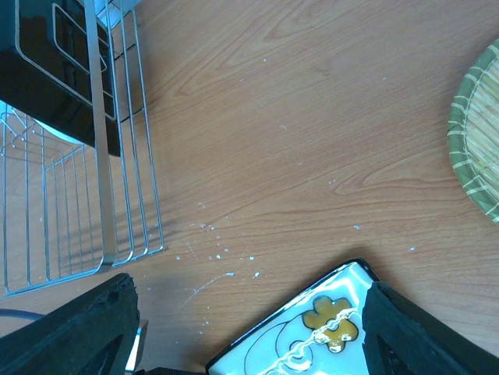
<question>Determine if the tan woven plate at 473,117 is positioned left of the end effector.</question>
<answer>no</answer>
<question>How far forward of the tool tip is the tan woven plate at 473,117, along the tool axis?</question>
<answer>Approx. 154 mm.</answer>
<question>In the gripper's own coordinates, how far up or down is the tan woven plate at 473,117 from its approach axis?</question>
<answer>Looks like 14 mm up.</answer>
